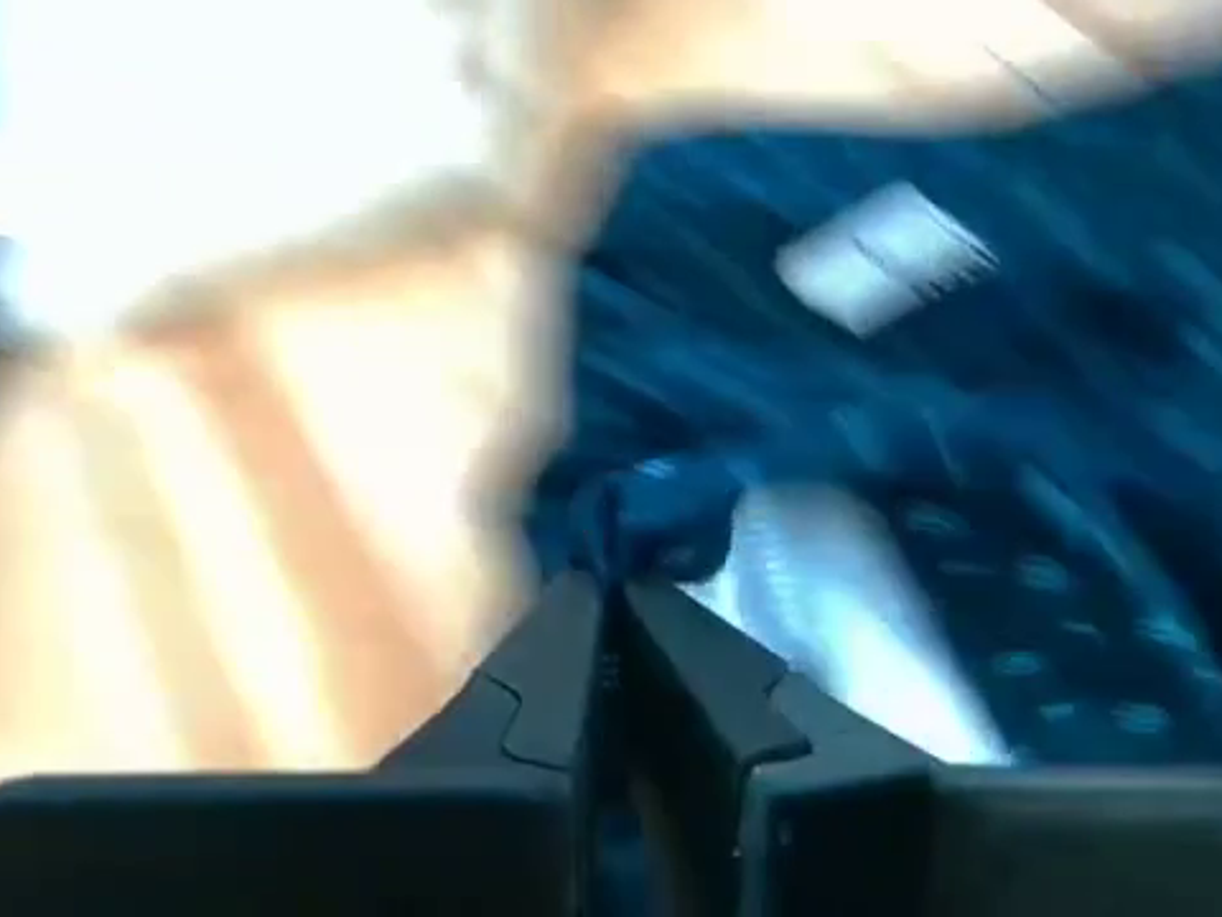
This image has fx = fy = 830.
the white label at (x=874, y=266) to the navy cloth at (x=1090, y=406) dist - 5 cm.
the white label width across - 4 cm.
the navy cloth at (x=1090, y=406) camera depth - 17 cm.
